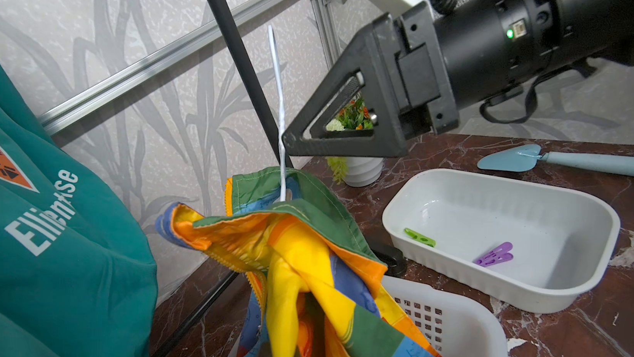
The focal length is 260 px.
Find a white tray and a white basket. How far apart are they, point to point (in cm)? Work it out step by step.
White tray: pixel (469, 210), depth ~ 44.9 cm
White basket: pixel (462, 329), depth ~ 25.8 cm
Gap across the image ~ 18.2 cm
Depth gap = 44.9 - 25.8 = 19.1 cm
Total distance = sqrt(gap across the image**2 + depth gap**2) = sqrt(18.2**2 + 19.1**2) = 26.4 cm
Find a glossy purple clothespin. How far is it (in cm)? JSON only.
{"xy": [500, 255], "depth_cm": 36.6}
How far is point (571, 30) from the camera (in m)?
0.133
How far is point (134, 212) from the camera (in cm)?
55.8
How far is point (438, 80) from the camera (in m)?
0.138
